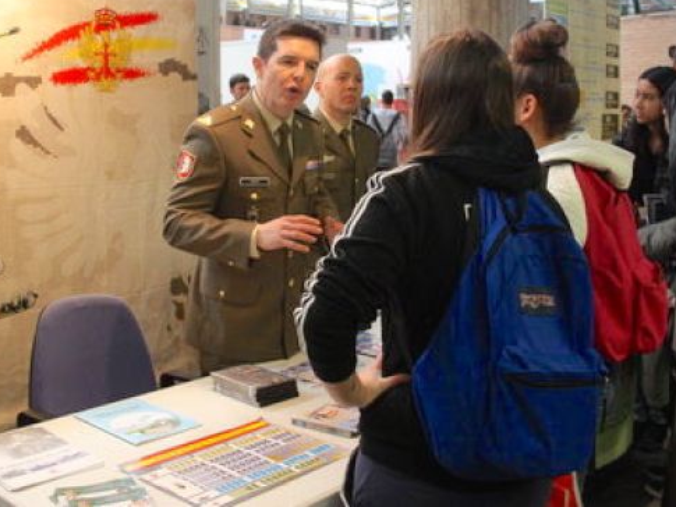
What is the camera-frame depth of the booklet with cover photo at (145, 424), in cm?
188.7
